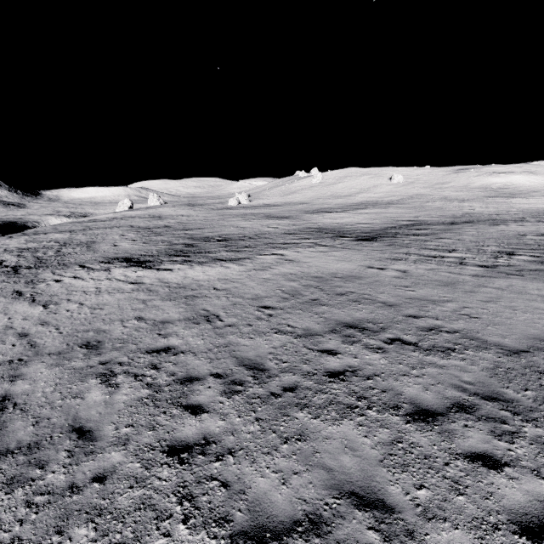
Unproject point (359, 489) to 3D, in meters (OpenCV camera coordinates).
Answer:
(1.47, 3.62, 4.54)

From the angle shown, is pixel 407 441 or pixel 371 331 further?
pixel 371 331

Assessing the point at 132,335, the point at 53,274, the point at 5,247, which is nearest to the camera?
the point at 132,335

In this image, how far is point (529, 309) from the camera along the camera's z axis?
1028 cm

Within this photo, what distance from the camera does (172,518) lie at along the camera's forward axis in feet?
14.0

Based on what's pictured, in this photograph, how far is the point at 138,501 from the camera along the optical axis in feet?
14.9

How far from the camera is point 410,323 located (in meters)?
9.76

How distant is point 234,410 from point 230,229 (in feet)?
105

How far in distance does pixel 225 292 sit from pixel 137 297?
449cm

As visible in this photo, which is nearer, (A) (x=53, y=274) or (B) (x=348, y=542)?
(B) (x=348, y=542)

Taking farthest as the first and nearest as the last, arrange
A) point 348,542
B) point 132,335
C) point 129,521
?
point 132,335, point 129,521, point 348,542

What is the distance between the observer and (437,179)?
229ft

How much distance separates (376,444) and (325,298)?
24.1 ft

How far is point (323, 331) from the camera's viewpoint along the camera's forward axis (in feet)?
31.4

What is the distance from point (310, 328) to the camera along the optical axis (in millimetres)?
9781

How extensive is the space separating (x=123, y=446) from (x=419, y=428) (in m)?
6.06

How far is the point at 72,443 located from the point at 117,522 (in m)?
2.28

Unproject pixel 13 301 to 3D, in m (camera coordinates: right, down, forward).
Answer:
(-13.34, 1.51, 14.02)

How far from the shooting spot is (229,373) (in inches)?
299

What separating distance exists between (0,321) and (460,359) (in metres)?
17.4

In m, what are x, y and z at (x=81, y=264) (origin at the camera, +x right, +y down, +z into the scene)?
(-14.79, -0.56, 21.08)

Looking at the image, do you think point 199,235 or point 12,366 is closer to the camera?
point 12,366

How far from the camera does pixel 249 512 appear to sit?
4.29 metres
